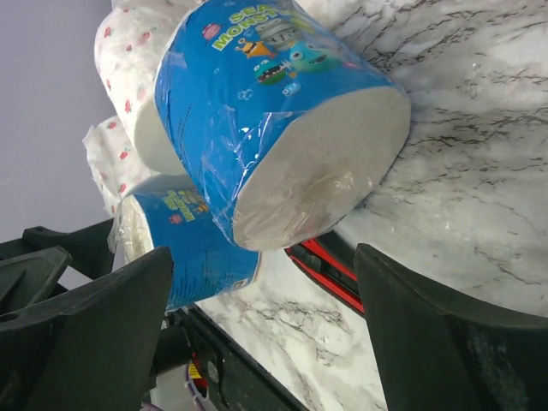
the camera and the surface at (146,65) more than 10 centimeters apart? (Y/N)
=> Y
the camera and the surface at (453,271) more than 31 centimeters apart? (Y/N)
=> N
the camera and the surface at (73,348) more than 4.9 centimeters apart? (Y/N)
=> Y
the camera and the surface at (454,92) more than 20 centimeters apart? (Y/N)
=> N
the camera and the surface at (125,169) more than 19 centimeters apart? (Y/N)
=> Y
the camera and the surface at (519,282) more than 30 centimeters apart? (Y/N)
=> N
